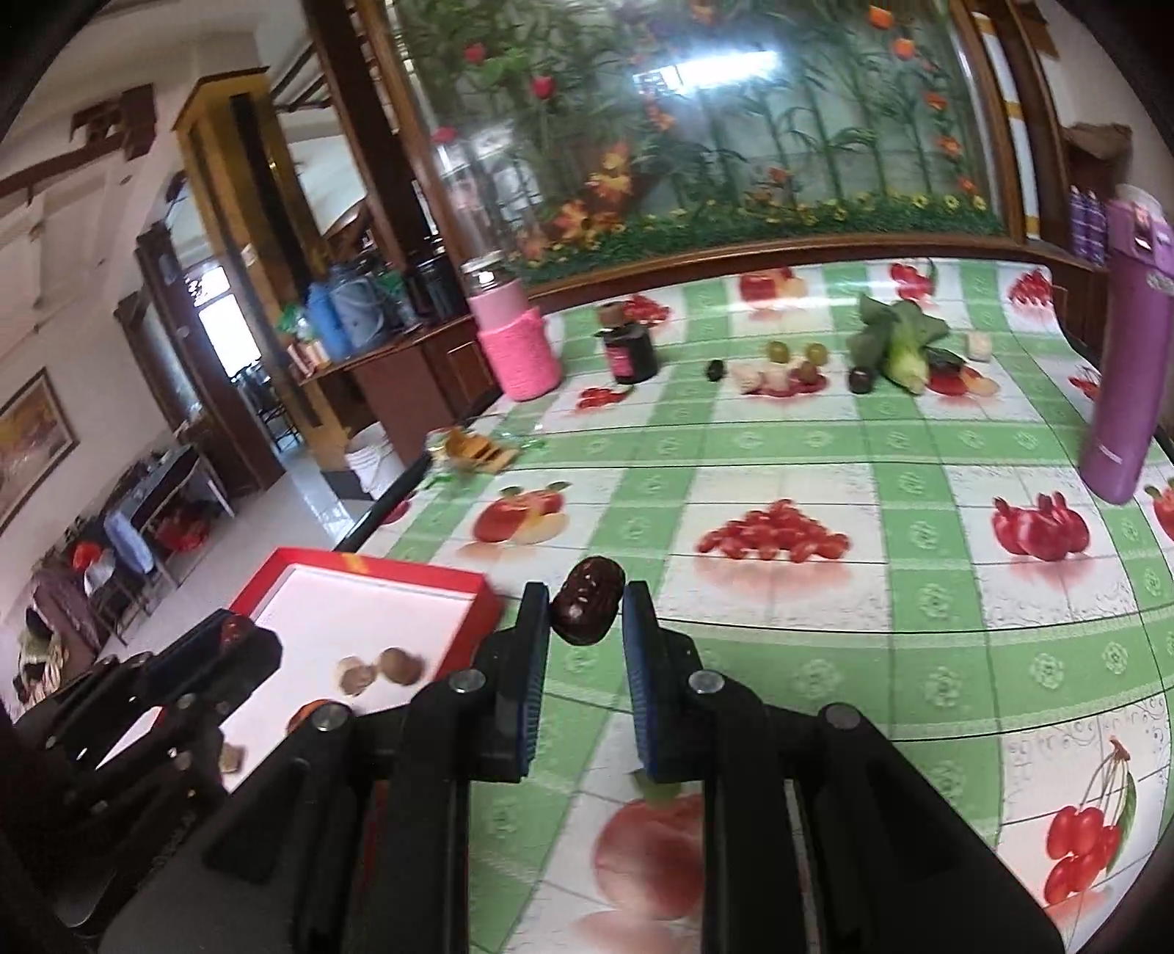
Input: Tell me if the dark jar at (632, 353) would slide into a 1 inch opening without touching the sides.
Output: No
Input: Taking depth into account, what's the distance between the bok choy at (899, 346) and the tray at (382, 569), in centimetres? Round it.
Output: Roughly 48 centimetres
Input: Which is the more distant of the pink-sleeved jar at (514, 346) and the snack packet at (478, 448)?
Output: The pink-sleeved jar
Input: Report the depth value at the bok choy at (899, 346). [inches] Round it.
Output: Roughly 13 inches
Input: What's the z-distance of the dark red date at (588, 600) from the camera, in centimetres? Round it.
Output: Roughly 12 centimetres
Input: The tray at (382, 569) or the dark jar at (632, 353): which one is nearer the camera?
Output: The tray
